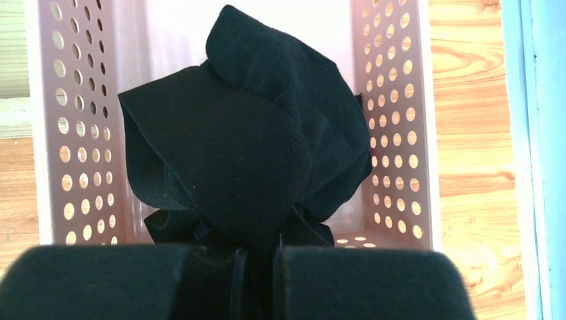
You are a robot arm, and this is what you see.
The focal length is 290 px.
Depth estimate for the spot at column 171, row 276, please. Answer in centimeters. 3.3 cm
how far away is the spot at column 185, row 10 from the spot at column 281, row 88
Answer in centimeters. 16.2 cm
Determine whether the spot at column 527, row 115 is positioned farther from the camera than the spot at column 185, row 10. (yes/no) yes
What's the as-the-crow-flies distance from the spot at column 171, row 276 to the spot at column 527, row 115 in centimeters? 39.4 cm
